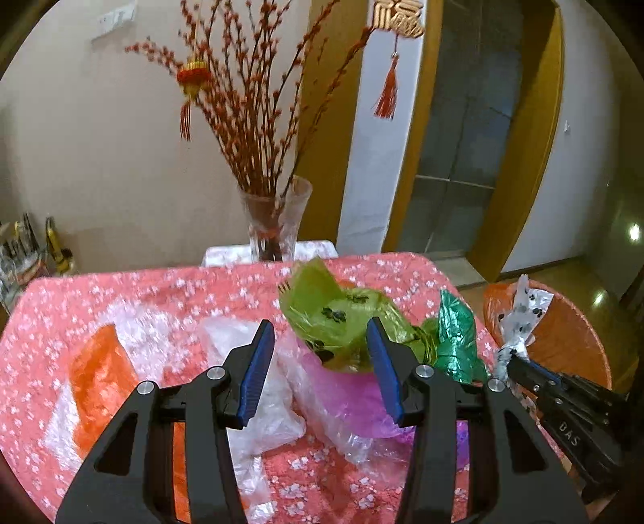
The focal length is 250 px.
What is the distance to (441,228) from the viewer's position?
56.23 inches

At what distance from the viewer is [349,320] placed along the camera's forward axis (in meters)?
0.129

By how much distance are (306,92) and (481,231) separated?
4.895ft

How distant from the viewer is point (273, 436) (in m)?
0.131

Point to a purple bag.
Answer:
(345,395)

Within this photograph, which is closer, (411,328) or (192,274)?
(411,328)

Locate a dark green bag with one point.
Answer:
(457,334)

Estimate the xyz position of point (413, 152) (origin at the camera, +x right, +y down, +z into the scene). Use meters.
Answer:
(0.313, -0.370, 0.741)

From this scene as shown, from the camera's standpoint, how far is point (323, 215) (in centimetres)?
81.9

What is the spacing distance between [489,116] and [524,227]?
735 millimetres

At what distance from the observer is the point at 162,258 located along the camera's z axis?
0.788 m

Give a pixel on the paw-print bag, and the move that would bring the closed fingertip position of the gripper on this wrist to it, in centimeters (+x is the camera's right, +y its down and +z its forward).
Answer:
(519, 310), offset (17.0, 0.7, 3.0)

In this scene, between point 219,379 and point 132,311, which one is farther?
point 132,311

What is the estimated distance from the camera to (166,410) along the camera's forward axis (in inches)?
2.28

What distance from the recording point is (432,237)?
4.774ft

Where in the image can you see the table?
(60, 322)

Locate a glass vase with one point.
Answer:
(278, 222)

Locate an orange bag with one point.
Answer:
(100, 379)

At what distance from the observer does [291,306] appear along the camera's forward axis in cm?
11.9

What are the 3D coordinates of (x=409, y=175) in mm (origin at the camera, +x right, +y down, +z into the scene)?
(308, -302, 794)

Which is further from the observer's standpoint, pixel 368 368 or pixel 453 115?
pixel 453 115

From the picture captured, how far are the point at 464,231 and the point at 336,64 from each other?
1397mm

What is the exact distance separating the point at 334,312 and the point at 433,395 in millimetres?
76
